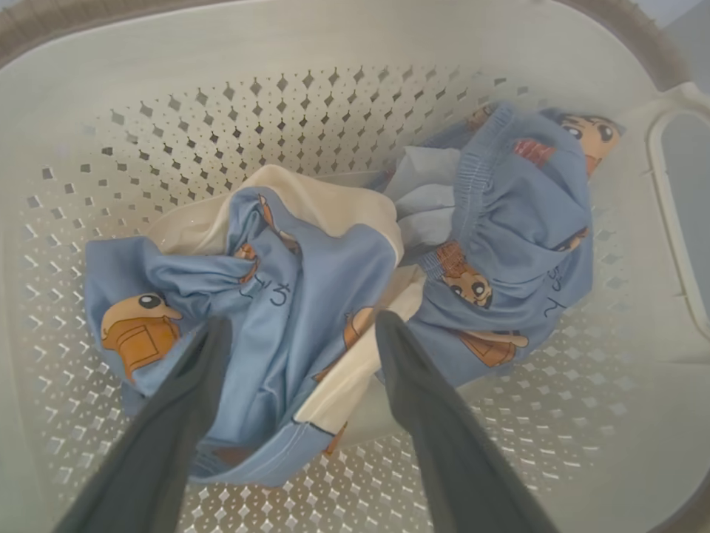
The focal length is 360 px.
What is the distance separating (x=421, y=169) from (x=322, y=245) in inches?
3.11

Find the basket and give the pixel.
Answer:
(315,66)

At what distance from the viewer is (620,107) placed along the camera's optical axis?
160 mm

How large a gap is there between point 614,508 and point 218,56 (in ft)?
0.78

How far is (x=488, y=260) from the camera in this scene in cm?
17.0

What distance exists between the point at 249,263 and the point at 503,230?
112 millimetres

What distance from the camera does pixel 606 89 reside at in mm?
159

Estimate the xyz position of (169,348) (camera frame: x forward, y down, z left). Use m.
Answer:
(0.159, 0.037, 0.084)

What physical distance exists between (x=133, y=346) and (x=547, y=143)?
0.21m

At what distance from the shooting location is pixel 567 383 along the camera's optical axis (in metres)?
0.21

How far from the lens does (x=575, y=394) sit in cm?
20.9

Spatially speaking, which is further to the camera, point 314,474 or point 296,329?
point 314,474

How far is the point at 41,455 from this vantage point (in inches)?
4.77

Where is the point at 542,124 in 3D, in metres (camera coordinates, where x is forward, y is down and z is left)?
(0.176, -0.065, -0.086)

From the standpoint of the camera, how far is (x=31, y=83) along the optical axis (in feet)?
0.36

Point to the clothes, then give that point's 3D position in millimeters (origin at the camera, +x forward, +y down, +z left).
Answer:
[284, 297], at (154, 13, 30)

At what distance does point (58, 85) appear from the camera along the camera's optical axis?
0.11m

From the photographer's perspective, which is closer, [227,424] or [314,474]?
[227,424]
